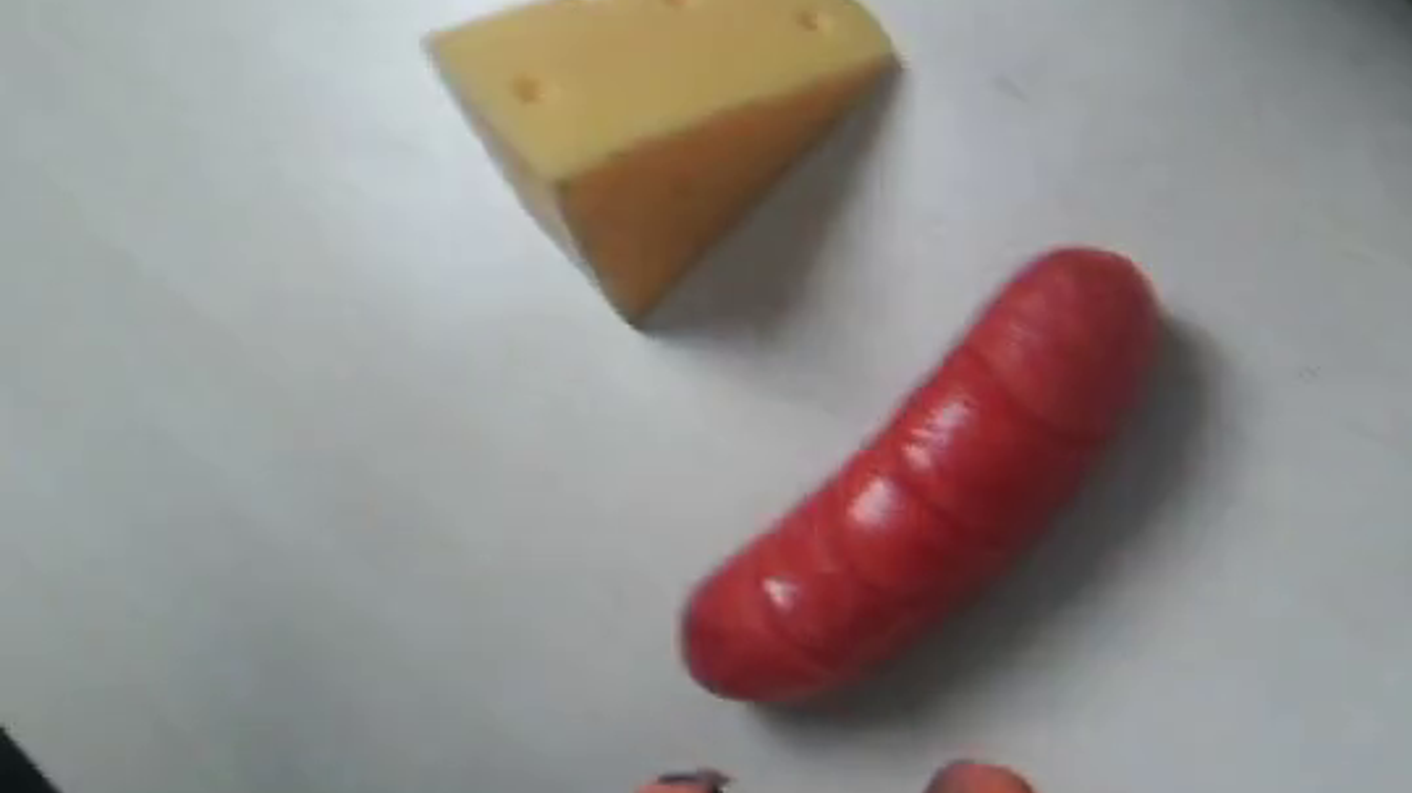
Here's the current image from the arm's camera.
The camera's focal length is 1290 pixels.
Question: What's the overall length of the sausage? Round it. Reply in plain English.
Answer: around 4 in

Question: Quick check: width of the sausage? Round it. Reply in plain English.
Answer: Roughly 1 in.

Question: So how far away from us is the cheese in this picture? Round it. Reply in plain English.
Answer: It's 8 in away.

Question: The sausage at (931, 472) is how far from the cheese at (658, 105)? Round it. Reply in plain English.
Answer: They're about 3 in apart.

